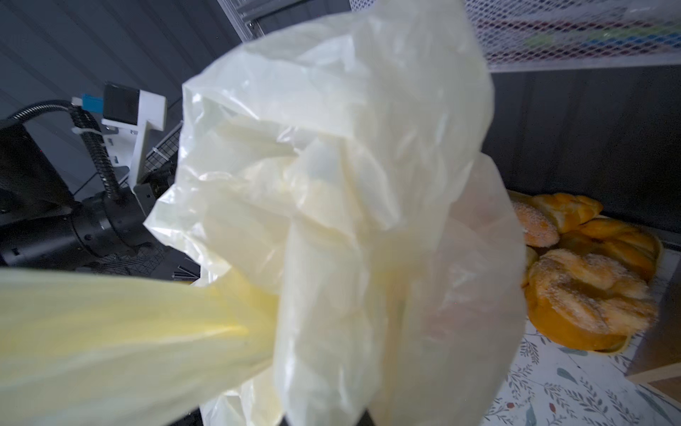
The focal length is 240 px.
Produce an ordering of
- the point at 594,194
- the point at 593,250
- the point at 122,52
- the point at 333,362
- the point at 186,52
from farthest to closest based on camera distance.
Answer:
the point at 186,52 → the point at 122,52 → the point at 594,194 → the point at 593,250 → the point at 333,362

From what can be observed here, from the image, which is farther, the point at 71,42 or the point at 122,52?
the point at 122,52

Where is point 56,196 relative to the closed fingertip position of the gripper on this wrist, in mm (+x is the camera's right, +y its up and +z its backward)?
(-231, 59, -109)

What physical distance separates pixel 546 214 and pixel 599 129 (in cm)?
14.2

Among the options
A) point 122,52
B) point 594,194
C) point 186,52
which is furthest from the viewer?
point 186,52

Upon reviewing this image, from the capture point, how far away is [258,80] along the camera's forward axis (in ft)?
0.22

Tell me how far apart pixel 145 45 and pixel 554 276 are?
2.751ft

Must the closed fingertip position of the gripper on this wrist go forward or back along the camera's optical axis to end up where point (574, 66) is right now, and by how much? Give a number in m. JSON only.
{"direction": "forward", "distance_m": 0.116}

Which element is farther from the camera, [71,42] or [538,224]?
[71,42]

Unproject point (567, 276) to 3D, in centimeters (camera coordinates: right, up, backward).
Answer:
(34.8, -9.3, -34.6)

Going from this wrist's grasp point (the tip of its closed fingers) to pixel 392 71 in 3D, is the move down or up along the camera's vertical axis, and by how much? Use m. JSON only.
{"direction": "up", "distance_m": 0.080}

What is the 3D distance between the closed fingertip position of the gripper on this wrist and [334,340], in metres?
0.03

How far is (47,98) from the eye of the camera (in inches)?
16.97

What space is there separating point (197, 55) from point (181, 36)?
1.68 inches

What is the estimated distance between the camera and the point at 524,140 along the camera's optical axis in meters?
0.43

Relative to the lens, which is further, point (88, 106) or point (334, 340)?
point (88, 106)

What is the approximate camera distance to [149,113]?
22.4cm

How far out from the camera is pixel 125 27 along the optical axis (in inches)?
18.75

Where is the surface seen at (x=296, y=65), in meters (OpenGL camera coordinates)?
(-0.008, 0.034, -0.060)

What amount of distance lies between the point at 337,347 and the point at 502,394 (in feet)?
1.53

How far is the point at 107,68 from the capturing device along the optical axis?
1.555 ft

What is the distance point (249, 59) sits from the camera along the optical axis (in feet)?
0.22

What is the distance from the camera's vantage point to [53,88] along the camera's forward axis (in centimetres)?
43.3

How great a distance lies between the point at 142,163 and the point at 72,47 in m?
0.43

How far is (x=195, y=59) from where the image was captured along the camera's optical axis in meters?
0.57

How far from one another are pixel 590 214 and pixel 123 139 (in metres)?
0.68

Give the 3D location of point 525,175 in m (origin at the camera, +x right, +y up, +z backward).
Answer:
(0.402, 0.061, -0.486)
